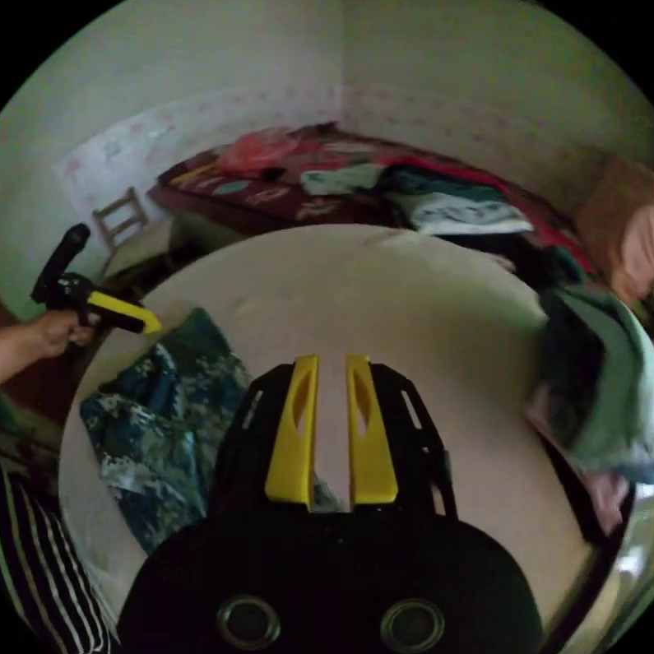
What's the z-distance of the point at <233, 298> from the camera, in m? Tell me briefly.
The point at <233, 298> lies at roughly 0.41 meters from the camera.
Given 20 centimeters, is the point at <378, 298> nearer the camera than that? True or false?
false
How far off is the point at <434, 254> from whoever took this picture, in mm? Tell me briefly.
The point at <434, 254> lies at roughly 483 millimeters from the camera.
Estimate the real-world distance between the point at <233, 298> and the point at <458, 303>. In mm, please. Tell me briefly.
The real-world distance between the point at <233, 298> and the point at <458, 303> is approximately 419 millimeters.
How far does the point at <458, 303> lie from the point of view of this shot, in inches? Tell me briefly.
The z-distance from the camera to the point at <458, 303> is 15 inches.
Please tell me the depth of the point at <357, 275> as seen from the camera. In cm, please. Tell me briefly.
The point at <357, 275> lies at roughly 43 centimeters from the camera.
